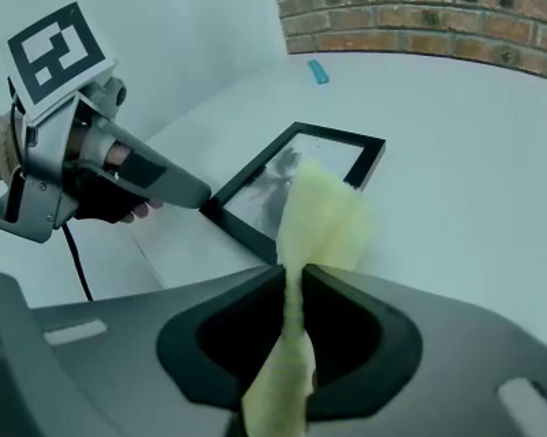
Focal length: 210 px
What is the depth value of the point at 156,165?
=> approx. 138mm
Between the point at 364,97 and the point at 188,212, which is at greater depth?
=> the point at 364,97
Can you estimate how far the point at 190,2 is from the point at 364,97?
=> approx. 441mm
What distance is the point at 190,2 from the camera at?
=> approx. 280mm
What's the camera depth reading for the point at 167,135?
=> approx. 347mm
